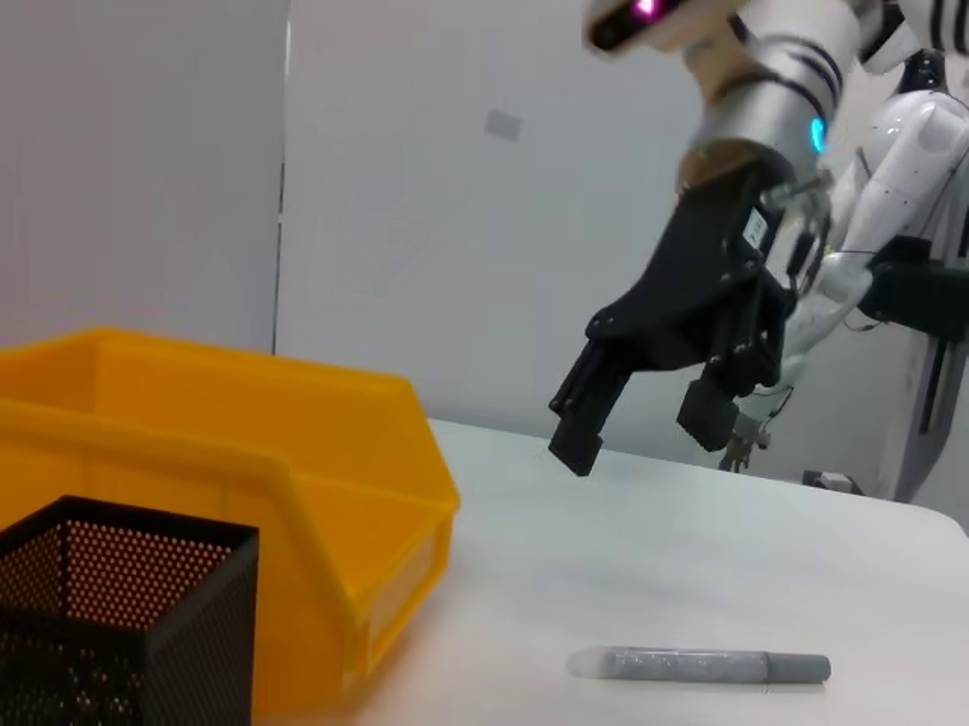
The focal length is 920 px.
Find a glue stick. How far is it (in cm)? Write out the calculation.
Pixel: (701, 663)
Edges: (568, 662), (830, 670)
Size in the image = sqrt((830 - 568)^2 + (670 - 662)^2) = 262 px
Actual size: about 12.8 cm
Distance = focal length * actual size / size in the image = 920 * 12.8 / 262 = 44.9 cm
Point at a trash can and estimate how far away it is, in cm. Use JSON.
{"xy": [197, 440], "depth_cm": 35.5}
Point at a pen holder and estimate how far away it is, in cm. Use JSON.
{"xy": [120, 605], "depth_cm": 32.2}
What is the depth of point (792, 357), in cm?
185.2
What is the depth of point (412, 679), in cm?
42.5
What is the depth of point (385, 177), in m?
0.830
